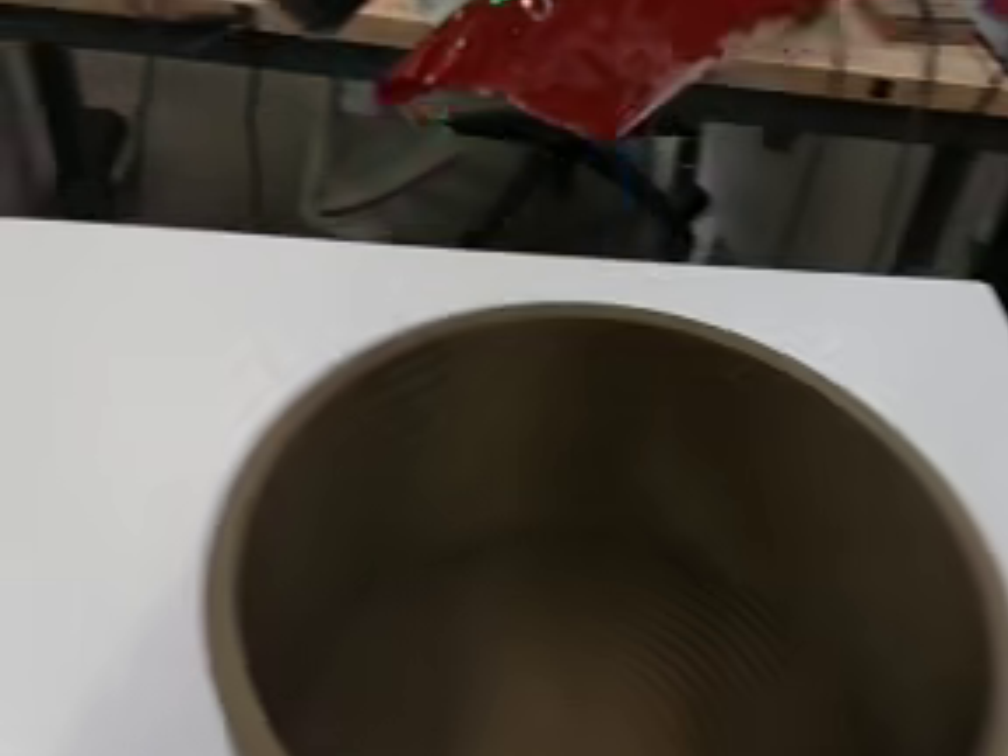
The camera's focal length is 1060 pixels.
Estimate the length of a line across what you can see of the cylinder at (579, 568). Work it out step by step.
Physical size ~ 17.7 cm
Edges: (211, 568), (995, 568)
Apparent size = 995 - 211 = 784 px
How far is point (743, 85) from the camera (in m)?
1.092
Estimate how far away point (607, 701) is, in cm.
34.9
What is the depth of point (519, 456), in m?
0.321
